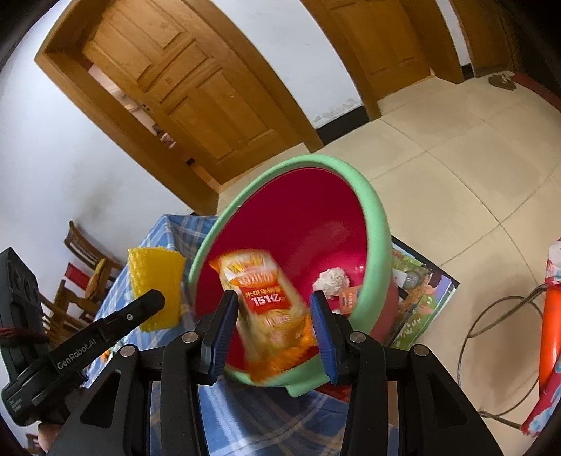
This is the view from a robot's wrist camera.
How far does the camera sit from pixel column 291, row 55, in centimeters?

Pixel column 291, row 55 sits about 81.5 cm away.

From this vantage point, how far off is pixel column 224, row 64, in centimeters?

It's roughly 96.2 cm from the lens.

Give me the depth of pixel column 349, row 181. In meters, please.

Pixel column 349, row 181 sits about 0.167 m away.

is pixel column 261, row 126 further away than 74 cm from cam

Yes

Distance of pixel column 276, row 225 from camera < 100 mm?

No

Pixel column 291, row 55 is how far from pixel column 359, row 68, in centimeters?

That's roughly 39.3 cm.

